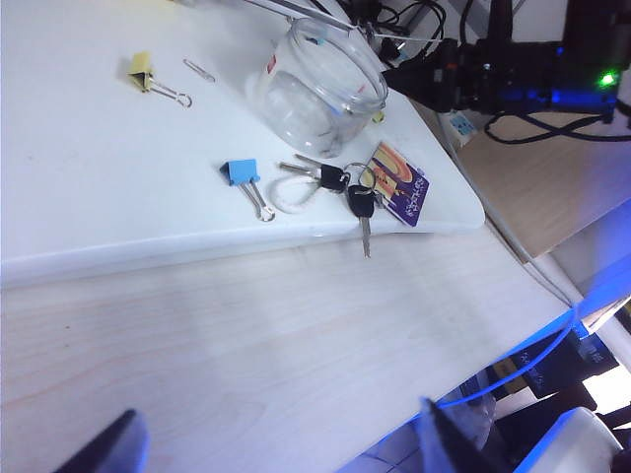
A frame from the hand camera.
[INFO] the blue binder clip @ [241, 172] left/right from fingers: left 5.0 cm
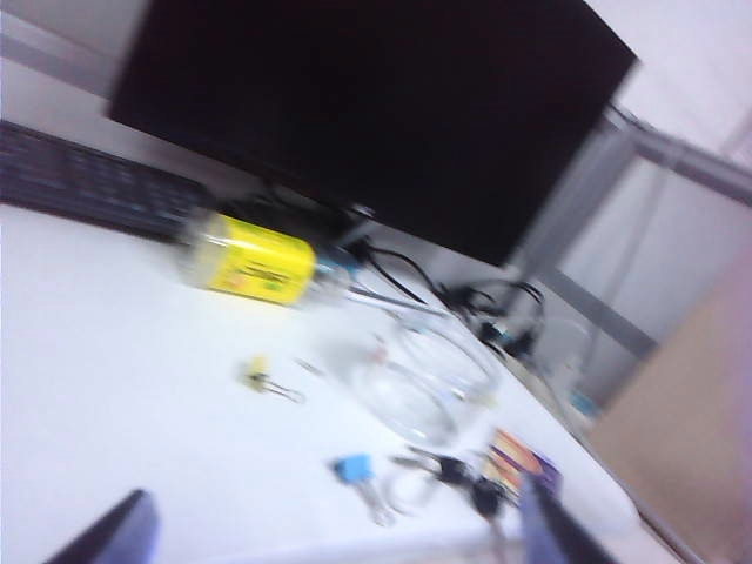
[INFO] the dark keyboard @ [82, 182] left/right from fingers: left 24.6 cm
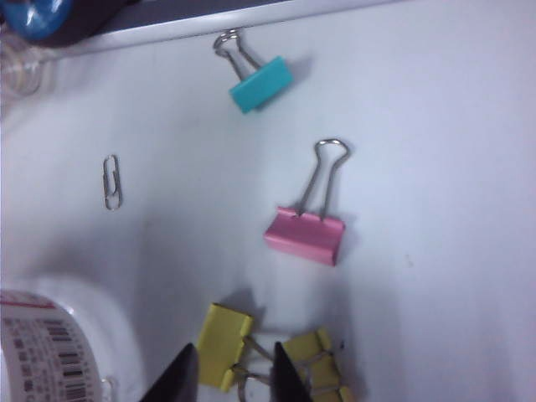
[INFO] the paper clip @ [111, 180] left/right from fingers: left 6.8 cm
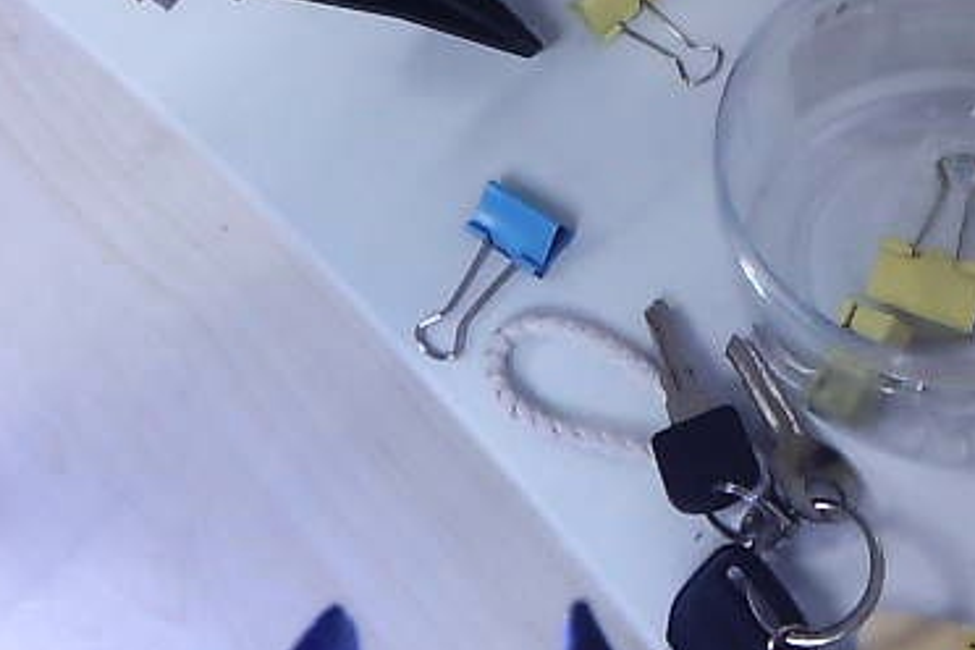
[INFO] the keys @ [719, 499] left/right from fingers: right 3.8 cm
